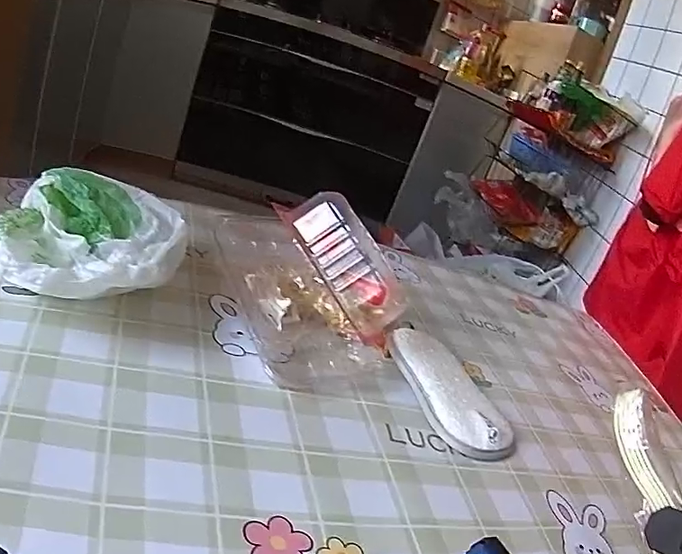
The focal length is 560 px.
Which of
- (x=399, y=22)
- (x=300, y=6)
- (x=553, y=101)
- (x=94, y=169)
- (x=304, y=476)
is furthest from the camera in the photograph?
(x=399, y=22)

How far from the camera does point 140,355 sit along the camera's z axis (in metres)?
0.388

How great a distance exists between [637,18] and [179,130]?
1827mm

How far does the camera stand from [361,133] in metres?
2.205

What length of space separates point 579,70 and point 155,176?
1.631 metres

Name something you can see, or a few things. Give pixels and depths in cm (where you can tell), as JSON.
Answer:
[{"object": "green checked bunny tablecloth", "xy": [77, 417], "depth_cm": 30.9}, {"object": "clear plastic tray", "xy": [320, 291]}]

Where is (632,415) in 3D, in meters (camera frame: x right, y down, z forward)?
(0.128, 0.052, 0.211)

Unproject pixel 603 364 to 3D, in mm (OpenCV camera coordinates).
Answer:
(411, 114, 786)

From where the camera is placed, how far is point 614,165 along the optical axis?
1.651 m

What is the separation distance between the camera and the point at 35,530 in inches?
9.00

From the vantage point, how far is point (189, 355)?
1.347ft

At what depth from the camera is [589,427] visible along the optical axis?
0.578m

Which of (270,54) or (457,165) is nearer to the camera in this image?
(270,54)

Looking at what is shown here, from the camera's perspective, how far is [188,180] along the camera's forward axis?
7.187 ft

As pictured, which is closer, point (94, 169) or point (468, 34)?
point (94, 169)

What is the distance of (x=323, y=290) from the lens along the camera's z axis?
0.490 meters

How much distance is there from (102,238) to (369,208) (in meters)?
1.982

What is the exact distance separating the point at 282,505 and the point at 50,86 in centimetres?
144.7
